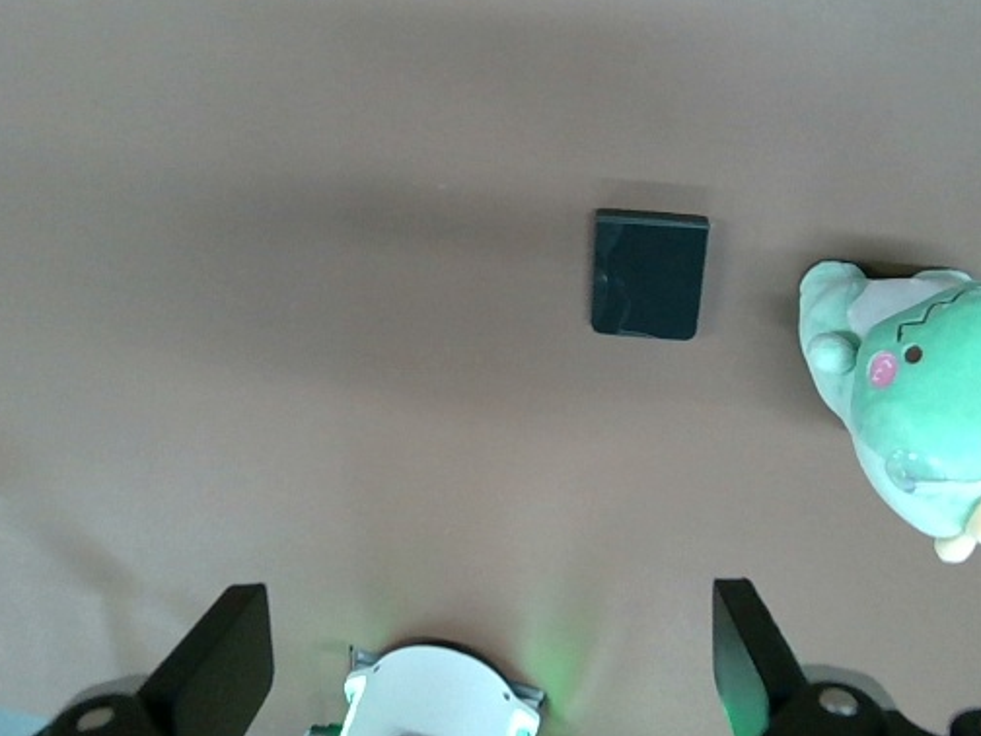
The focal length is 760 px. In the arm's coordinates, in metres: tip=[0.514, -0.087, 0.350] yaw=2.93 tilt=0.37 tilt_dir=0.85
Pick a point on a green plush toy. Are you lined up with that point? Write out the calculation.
Green plush toy: pixel (958, 386)
Where the gripper would land: (619, 183)
Gap right in the picture ≈ 0.160 m
Gap up in the picture ≈ -0.040 m
Picture right, in the arm's axes = (cos(yaw), sin(yaw)) = (cos(2.93), sin(2.93)) = (-0.978, 0.210)
Picture up, in the arm's axes = (-sin(yaw), cos(yaw)) = (-0.210, -0.978)
Move = gap right * picture right + gap up * picture up = 0.160 * (-0.978, 0.210) + (-0.040) * (-0.210, -0.978) = (-0.148, 0.073) m
Target = tip + move = (0.514, -0.087) + (-0.148, 0.073) = (0.366, -0.014) m
Length of the move = sqrt((-0.148)^2 + 0.073^2) = 0.165 m
Lined up (within 0.02 m)? 0.165 >= 0.02, so no
